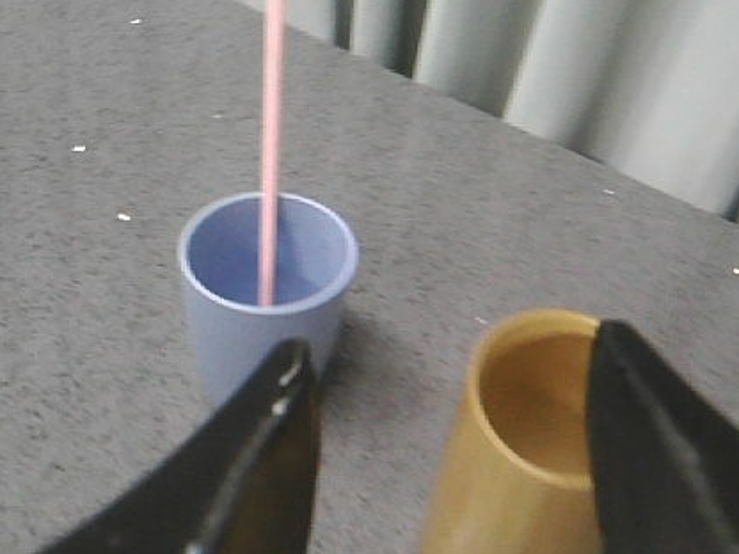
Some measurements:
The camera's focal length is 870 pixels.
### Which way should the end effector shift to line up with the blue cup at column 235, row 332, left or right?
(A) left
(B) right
A

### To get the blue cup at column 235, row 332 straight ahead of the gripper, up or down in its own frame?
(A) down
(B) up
A

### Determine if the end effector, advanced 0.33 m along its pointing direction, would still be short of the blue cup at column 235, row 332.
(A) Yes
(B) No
B

